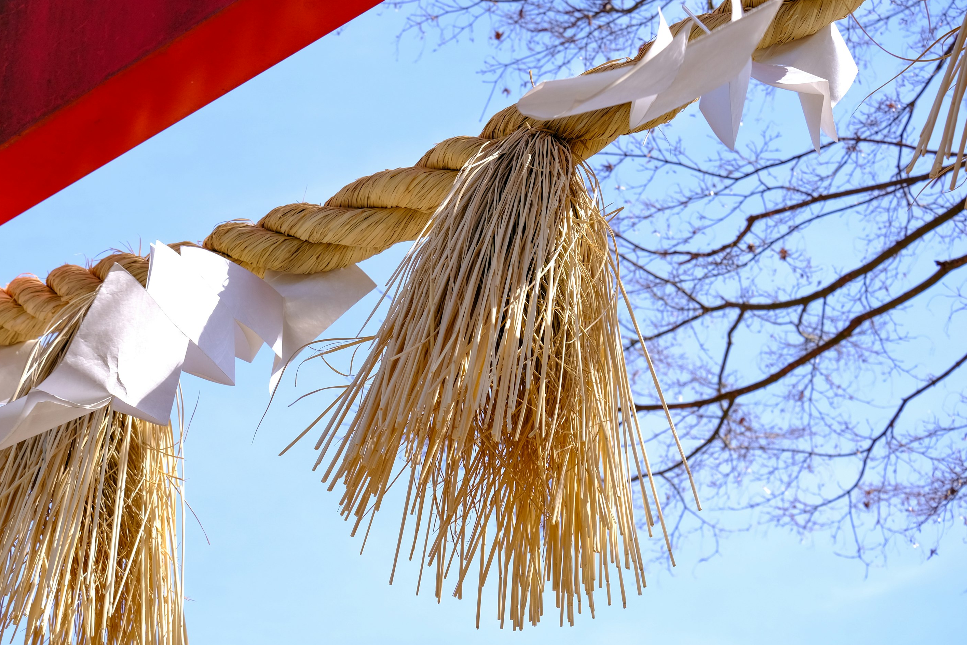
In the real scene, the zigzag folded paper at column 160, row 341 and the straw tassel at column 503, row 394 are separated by 0.45 meters, point to point.
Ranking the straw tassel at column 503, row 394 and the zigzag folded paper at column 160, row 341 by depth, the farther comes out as the zigzag folded paper.
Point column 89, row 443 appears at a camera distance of 2.04 meters.
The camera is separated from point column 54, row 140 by 1.85 meters.
